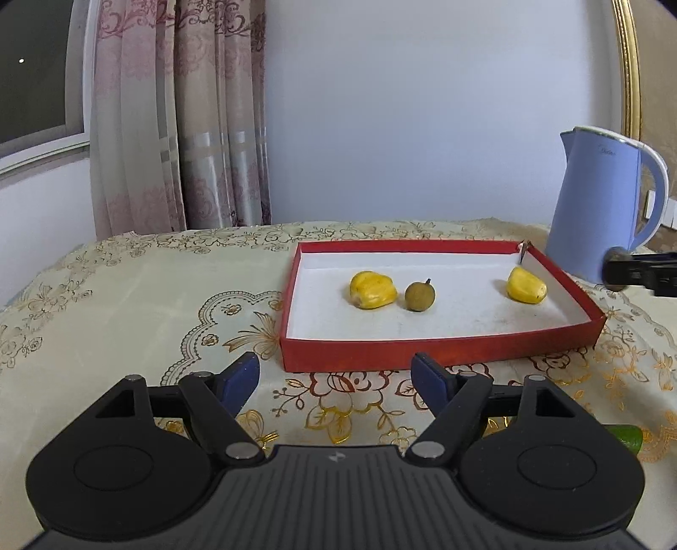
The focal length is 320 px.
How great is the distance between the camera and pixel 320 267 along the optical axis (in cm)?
38.5

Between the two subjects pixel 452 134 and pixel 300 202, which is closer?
pixel 452 134

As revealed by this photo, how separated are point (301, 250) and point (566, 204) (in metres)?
0.404

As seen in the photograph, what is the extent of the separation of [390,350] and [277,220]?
3.737 feet

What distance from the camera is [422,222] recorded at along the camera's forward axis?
0.574 m

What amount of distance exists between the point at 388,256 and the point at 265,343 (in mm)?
192

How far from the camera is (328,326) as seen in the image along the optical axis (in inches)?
11.36

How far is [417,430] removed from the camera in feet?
0.619

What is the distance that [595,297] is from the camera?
324 millimetres

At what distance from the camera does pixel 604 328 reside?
0.264 m

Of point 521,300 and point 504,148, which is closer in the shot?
point 521,300

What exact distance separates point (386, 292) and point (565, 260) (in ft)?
1.050

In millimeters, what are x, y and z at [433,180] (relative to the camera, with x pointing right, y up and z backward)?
(333, 348, -1018)

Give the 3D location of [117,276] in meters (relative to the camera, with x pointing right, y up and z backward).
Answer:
(-0.317, 0.007, -0.379)

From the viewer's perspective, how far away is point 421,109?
3.002 feet

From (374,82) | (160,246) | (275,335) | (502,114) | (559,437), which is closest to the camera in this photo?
(559,437)

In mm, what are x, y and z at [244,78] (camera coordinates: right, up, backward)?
(-302, 663, -851)

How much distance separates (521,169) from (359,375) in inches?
38.64

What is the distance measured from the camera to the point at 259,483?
0.051 m

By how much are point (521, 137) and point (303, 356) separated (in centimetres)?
100.6

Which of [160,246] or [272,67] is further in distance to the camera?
[272,67]

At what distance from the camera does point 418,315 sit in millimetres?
300

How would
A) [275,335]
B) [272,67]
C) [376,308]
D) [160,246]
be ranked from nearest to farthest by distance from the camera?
[275,335]
[376,308]
[160,246]
[272,67]
